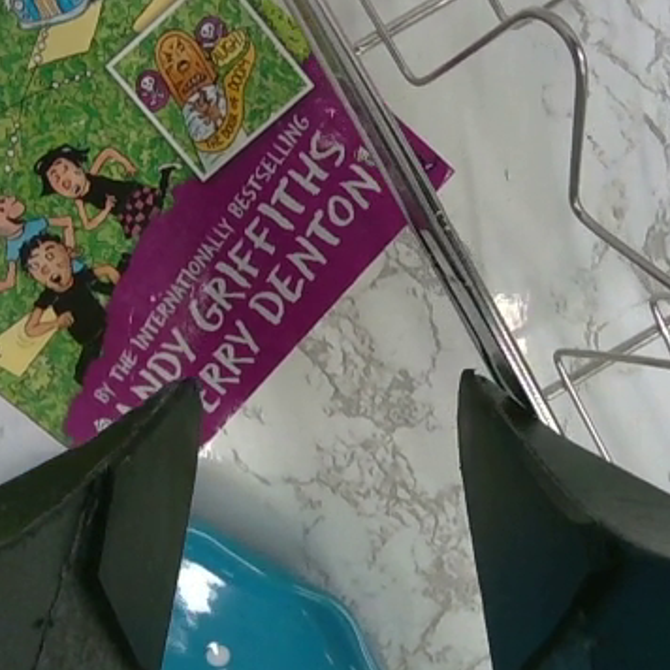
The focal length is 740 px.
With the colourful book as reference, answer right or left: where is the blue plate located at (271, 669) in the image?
right

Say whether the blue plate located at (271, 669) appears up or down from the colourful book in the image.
down

